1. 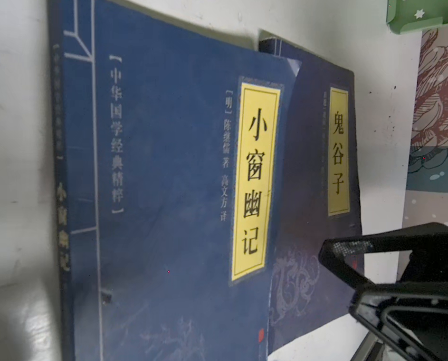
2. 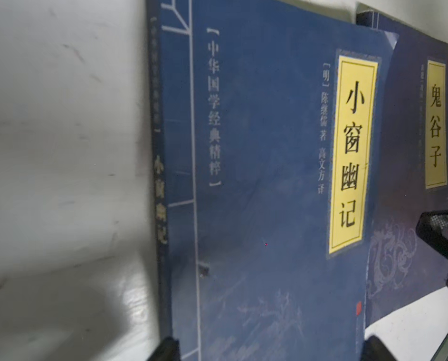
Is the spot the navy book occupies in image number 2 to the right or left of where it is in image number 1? right
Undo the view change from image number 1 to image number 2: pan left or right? right
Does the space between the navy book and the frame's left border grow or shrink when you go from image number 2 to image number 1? shrink
